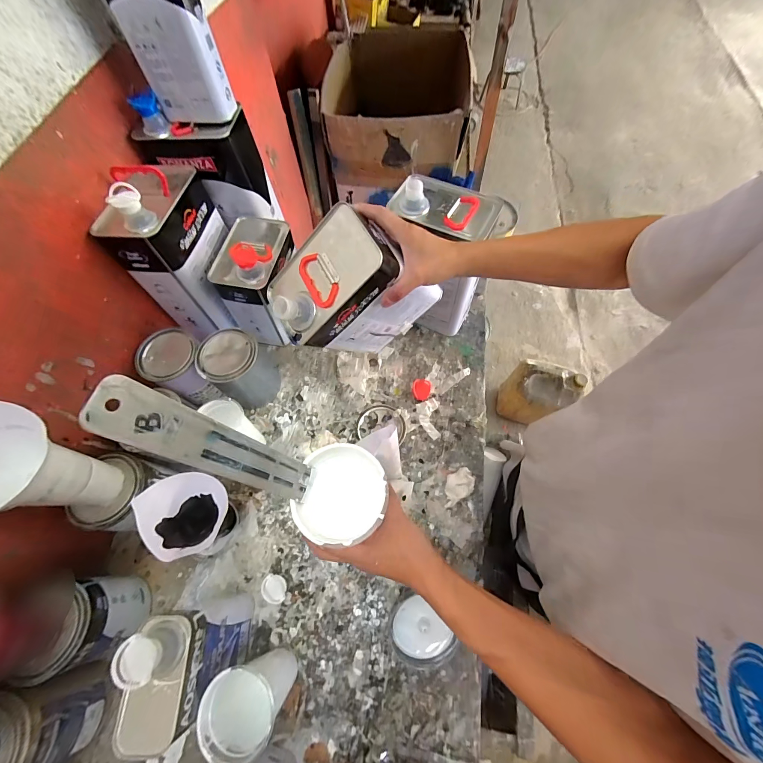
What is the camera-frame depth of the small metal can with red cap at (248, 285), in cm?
66.6
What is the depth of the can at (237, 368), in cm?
63.5
